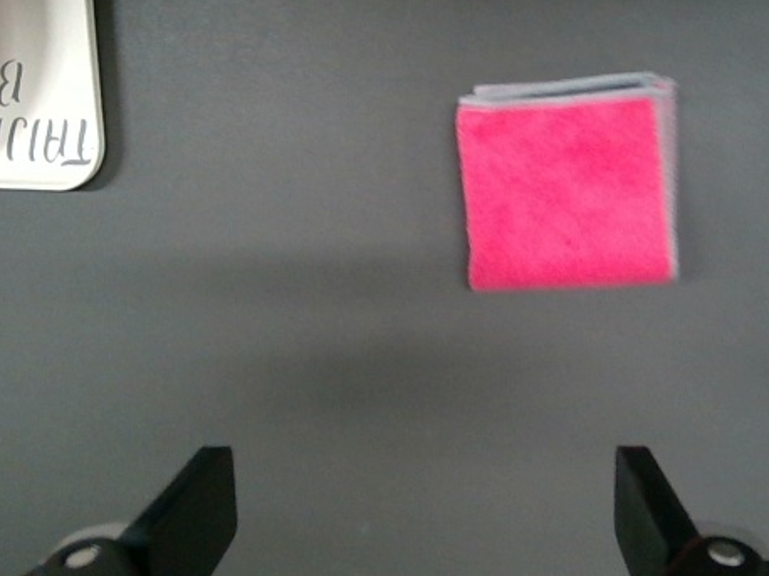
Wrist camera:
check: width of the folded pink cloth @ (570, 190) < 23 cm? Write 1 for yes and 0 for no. 1
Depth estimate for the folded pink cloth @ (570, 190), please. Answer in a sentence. Measured from the camera, the folded pink cloth @ (570, 190) is 377 mm away.
